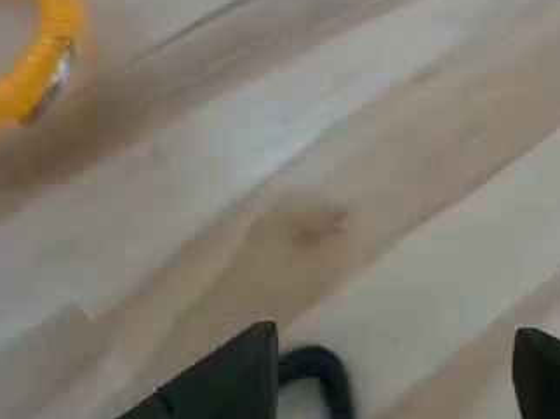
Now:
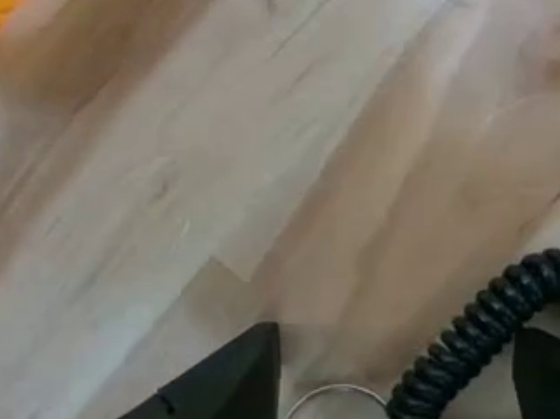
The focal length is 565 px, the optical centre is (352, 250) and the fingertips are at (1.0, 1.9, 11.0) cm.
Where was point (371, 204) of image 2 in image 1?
[191, 289]
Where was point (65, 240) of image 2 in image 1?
out of view
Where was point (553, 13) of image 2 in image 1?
[317, 203]
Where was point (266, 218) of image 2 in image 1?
[119, 284]
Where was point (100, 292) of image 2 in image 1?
out of view
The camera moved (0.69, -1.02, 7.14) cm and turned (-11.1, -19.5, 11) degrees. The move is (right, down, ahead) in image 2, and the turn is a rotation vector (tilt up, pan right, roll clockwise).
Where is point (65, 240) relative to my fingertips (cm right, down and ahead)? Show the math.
Same point in image 1: out of view, so can't triangulate
Depth by eye ≈ 11.2 cm
Right of the camera = (x - centre x) · depth / focal length = (65 - 352) · 11.2 / 565 = -5.7 cm
Down from the camera = (y - centre y) · depth / focal length = (240 - 250) · 11.2 / 565 = -0.2 cm
From the fingertips = (right, down, depth) - fingertips = (-5.7, -0.2, 11.2) - (1.0, 1.9, 11.0) = (-6.7, -2.1, 0.2) cm
Between the fingers? no
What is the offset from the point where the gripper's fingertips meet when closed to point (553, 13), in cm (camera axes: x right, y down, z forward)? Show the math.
Same point in image 1: (317, 203)
Lens distortion: small
Corrected for the turn = (317, 203) rotated by (11.1, 19.5, -11) degrees = (495, 74)
Shift in y = 74 - 13 = 61 px
Pixels from centre = 74 - 250 = -176 px
Depth = (focal length · move down - pixels from centre · move ahead) / shift = (565 · (-1.02) - (-176) · 7.14) / 61 = (-576.3 - (-1256.64)) / 61 = 680.34 / 61 = 11.2 cm
Right of the camera = (x - centre x) · depth / focal length = (553 - 352) · 11.2 / 565 = 4.0 cm
Down from the camera = (y - centre y) · depth / focal length = (13 - 250) · 11.2 / 565 = -4.7 cm
From the fingertips = (right, down, depth) - fingertips = (4.0, -4.7, 11.2) - (1.0, 1.9, 11.0) = (3.0, -6.6, 0.2) cm
Between the fingers? no
